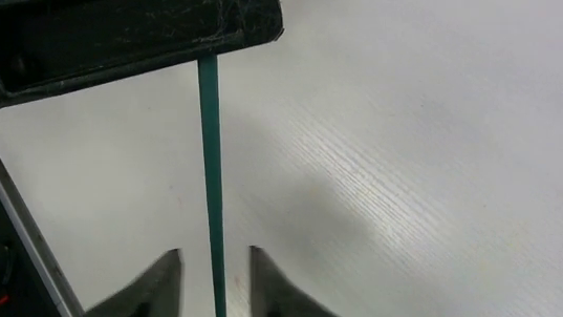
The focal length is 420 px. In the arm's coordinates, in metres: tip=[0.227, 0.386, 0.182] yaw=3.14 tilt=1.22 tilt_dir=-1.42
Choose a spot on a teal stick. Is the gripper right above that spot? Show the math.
Teal stick: at (208, 65)
Spot straight below the gripper: (311, 295)
Error right in the image ~ 0.016 m (measured parallel to the ground, though from here the point appears left of the landing spot)
Error up in the image ~ 0.052 m
Image right, in the arm's axes = (cos(yaw), sin(yaw)) = (cos(3.14), sin(3.14)) = (-1.000, 0.002)
Image up, in the arm's axes = (-sin(yaw), cos(yaw)) = (-0.002, -1.000)
Move = error right * image right + error up * image up = 0.016 * (-1.000, 0.002) + 0.052 * (-0.002, -1.000) = (-0.016, -0.052) m
Goal = tip + move = (0.227, 0.386) + (-0.016, -0.052) = (0.211, 0.334) m
Length of the move = sqrt((-0.016)**2 + (-0.052)**2) = 0.054 m
Lined up (within 0.02 m)? 0.054 >= 0.02, so no
